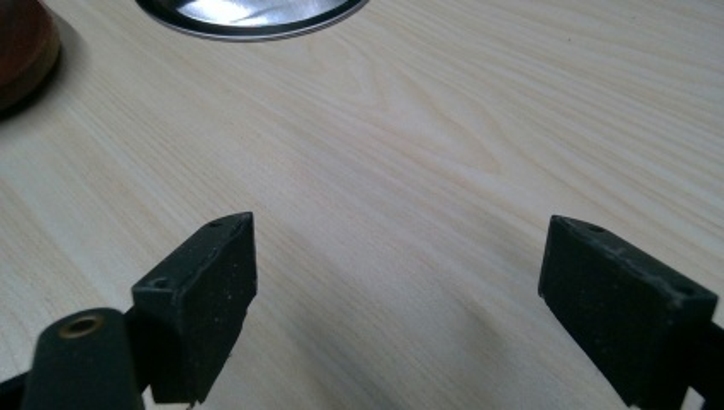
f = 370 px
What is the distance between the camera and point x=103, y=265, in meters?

0.126

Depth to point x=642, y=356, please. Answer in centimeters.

6.4

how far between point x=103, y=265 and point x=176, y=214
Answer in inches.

1.1

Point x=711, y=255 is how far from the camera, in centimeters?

13.4

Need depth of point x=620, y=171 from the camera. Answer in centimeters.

15.4

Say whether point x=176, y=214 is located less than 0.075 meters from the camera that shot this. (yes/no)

no

